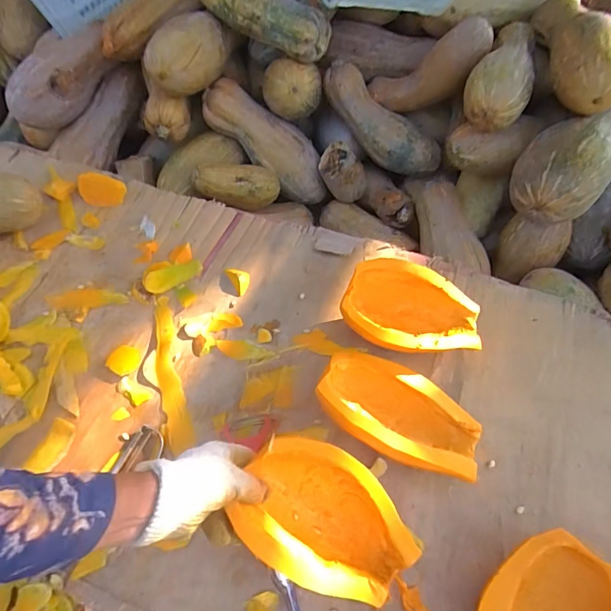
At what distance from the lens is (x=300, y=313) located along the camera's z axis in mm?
625

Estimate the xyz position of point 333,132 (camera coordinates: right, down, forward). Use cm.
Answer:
(6.9, -42.8, 101.2)

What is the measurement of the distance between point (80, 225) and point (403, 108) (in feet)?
2.38

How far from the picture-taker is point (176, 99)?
2.848 ft

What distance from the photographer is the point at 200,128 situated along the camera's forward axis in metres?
0.97

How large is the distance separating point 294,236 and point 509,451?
0.45 m

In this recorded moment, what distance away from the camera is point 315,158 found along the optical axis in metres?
0.96

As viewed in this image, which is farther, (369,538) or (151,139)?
(151,139)

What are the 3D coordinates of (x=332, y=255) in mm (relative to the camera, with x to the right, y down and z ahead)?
(44, -83, 673)

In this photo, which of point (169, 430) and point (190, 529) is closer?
point (190, 529)

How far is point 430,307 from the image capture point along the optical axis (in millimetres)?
596

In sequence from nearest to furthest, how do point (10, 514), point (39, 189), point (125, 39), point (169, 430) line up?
point (10, 514) < point (169, 430) < point (39, 189) < point (125, 39)

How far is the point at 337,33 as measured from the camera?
92.1cm

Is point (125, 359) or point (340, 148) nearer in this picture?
point (125, 359)

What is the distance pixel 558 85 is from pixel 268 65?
59.1 cm

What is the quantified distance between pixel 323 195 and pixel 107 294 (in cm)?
57.2

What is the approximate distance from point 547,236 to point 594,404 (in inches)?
16.21

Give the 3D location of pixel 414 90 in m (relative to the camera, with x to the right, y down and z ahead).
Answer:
(0.243, -0.481, 0.915)

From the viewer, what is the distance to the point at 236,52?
0.92 meters

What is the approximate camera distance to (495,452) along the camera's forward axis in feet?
1.74

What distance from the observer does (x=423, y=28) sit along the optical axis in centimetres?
89.6

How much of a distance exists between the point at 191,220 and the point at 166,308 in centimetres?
17.5

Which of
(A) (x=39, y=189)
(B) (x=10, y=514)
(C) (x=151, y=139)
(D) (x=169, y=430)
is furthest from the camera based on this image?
(C) (x=151, y=139)
